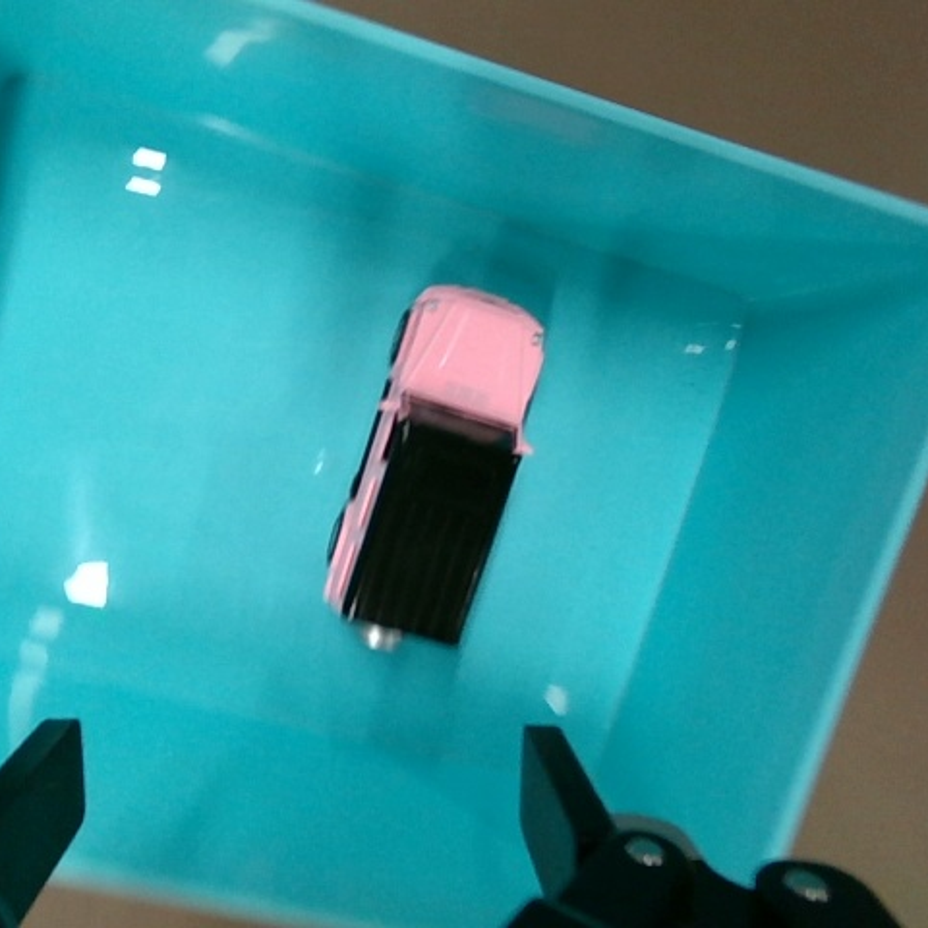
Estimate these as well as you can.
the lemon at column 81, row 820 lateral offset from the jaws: Not in frame
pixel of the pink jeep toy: column 435, row 474
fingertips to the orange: Not visible
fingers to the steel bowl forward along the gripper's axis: Can't see any steel bowl
